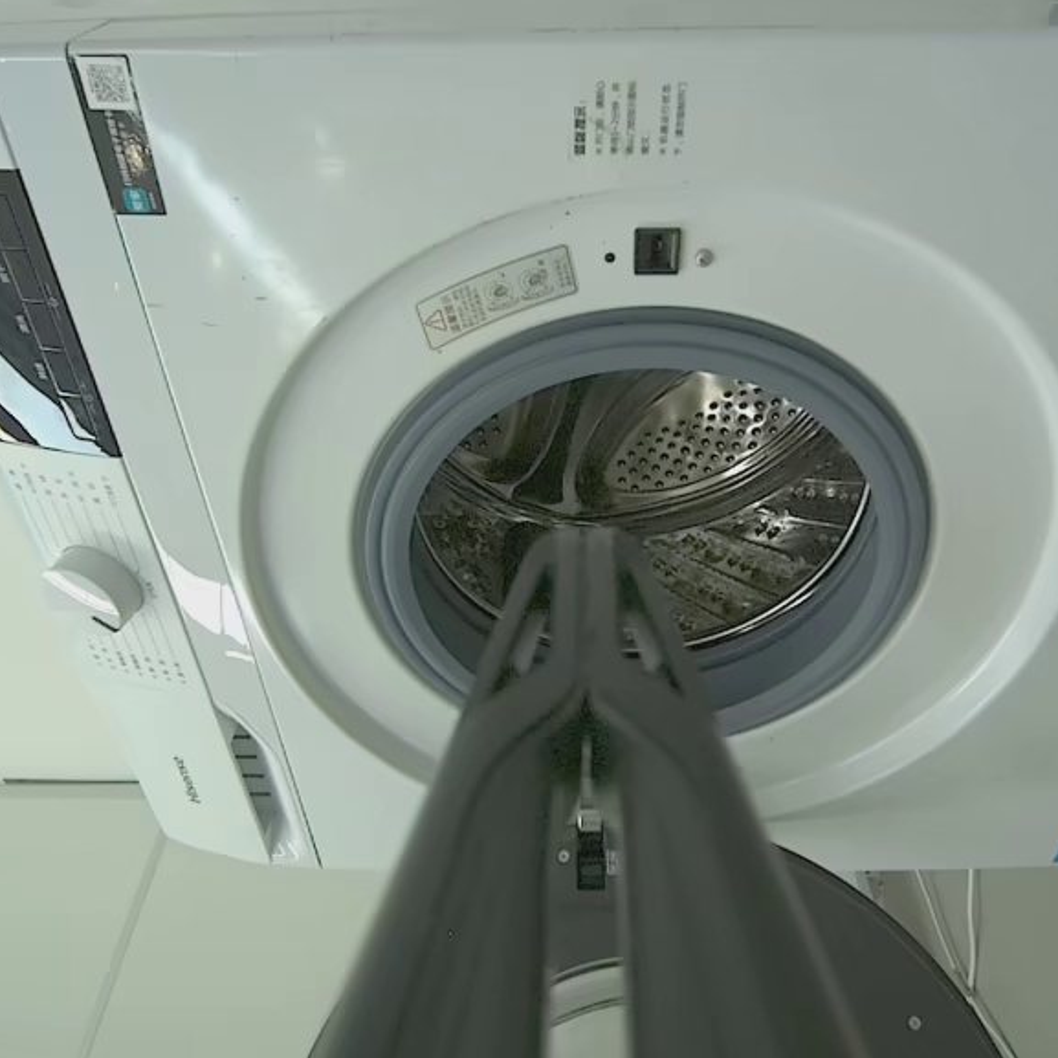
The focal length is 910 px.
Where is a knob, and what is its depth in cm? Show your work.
Pixel: (87, 574)
Edge pixels: (60, 555), (136, 610)
Span in pixels = sqrt((136 - 60)^2 + (610 - 555)^2) = 94 px
Physical span: about 5.2 cm
Distance = focal length * physical span / span in pixels = 910 * 5.2 / 94 = 50.3 cm
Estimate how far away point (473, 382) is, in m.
0.47
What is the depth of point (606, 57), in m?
0.36
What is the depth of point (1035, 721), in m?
0.60
